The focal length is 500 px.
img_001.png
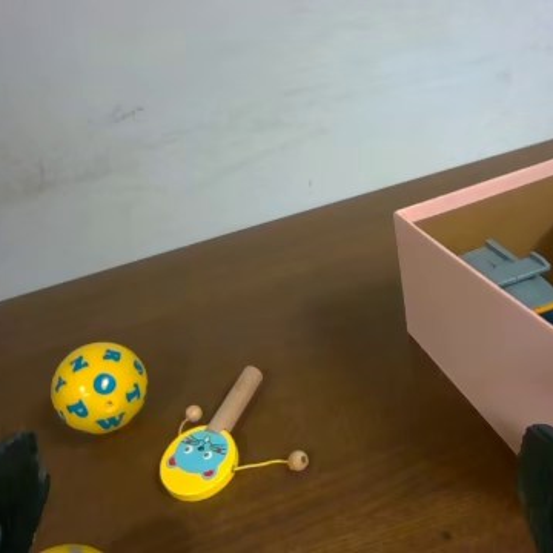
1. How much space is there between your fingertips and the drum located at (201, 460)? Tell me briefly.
I'd put it at 0.233 m.
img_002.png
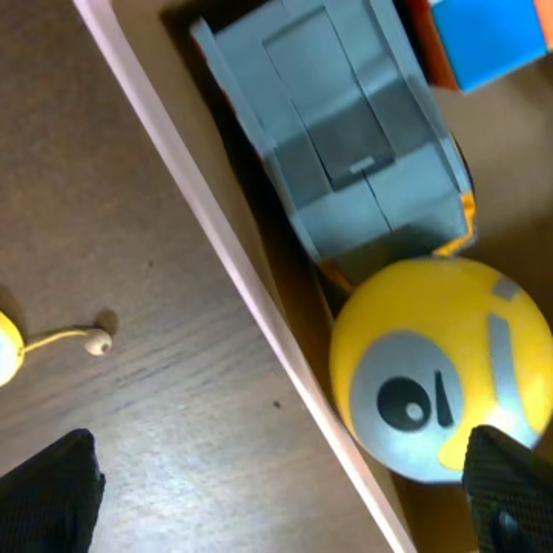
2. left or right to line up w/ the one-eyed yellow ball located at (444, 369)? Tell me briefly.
Hmm, right.
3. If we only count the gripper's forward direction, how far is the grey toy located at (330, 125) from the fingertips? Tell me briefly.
I'd say 0.065 m.
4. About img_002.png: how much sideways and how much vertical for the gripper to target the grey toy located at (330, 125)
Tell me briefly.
Needs 0.013 m right and 0.050 m up to point at the grey toy located at (330, 125).
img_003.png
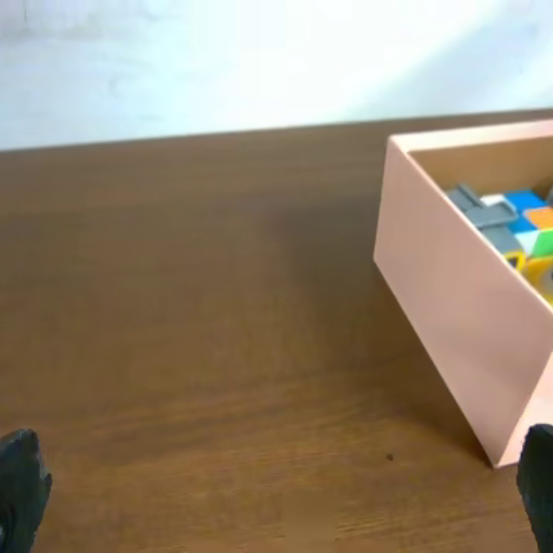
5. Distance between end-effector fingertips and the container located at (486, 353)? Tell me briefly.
About 0.189 m straight-line.
